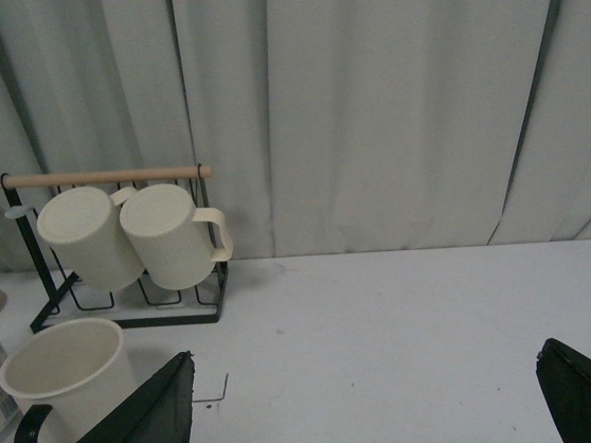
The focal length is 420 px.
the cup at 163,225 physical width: 0.094 m
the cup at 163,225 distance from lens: 0.421 m
